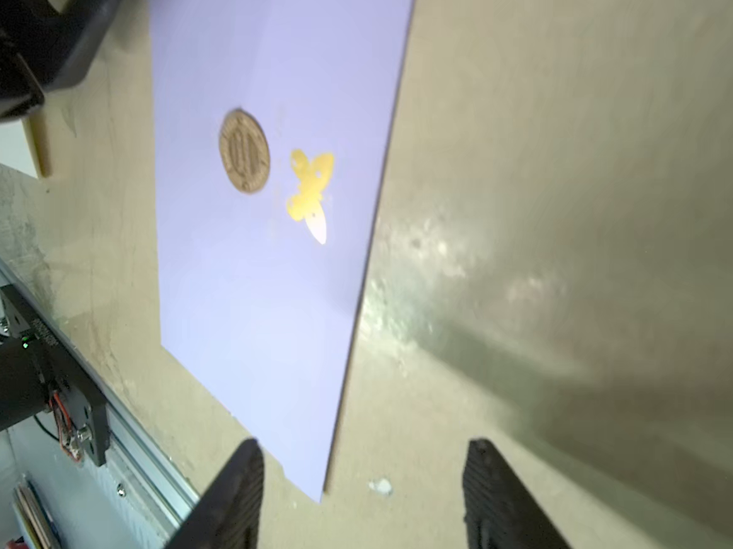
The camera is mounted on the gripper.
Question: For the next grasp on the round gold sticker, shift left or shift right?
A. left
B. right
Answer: A

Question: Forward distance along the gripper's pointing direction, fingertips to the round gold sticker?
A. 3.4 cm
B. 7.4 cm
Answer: B

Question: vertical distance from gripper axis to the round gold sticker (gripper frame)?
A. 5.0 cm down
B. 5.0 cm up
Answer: B

